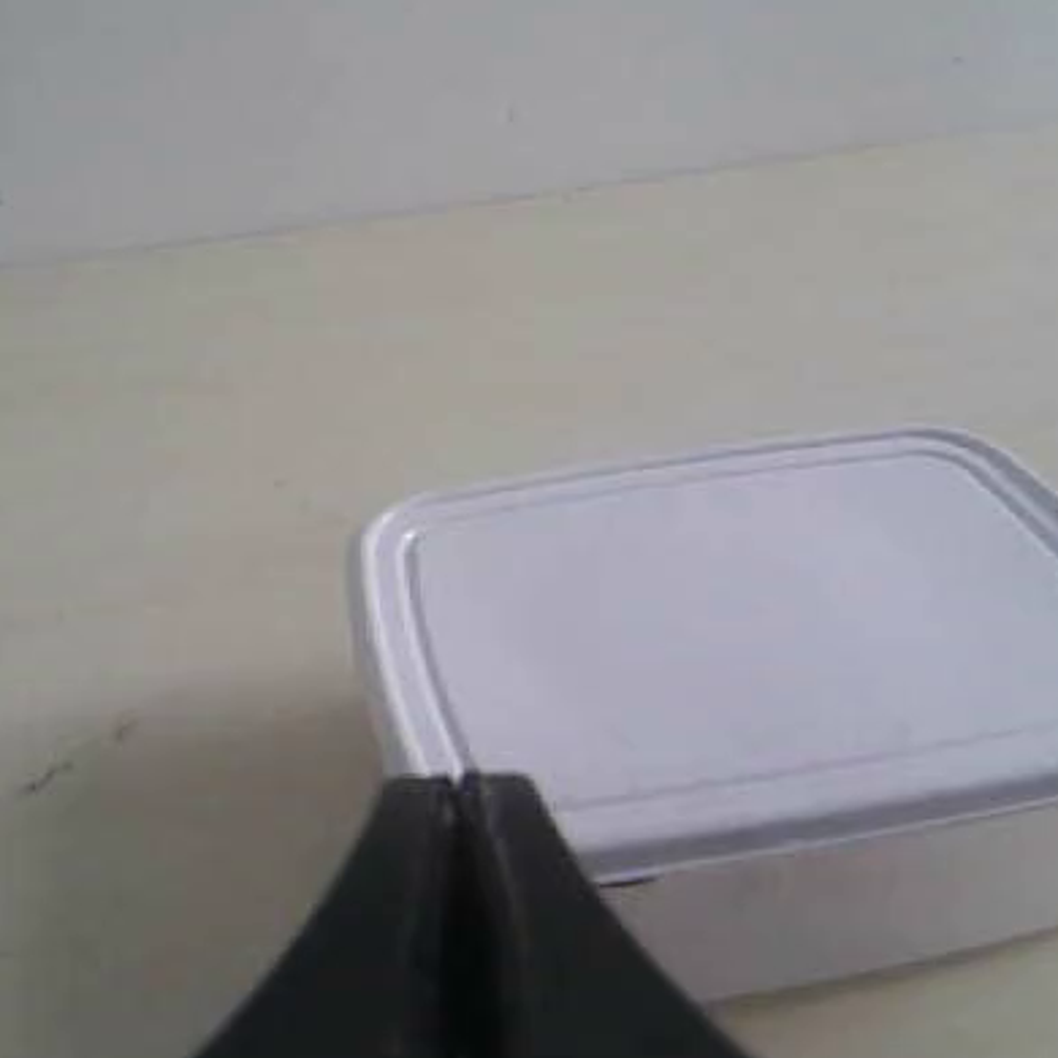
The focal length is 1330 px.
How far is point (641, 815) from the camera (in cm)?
26.5
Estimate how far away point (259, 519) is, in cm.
46.4
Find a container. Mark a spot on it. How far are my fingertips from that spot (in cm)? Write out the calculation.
Where the fingertips would meet: pixel (461, 873), depth: about 12.0 cm
Container: pixel (842, 701), depth: about 29.0 cm
Forward = object depth - fingertip depth = 29.0 - 12.0 = 17.0 cm
Right of the fingertips: about 8.5 cm
Down from the fingertips: about 0.8 cm
Straight-line distance = sqrt(forward^2 + right^2 + down^2) = sqrt(17.0^2 + 8.5^2 + 0.8^2) = 19.0 cm
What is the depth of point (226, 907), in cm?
32.9
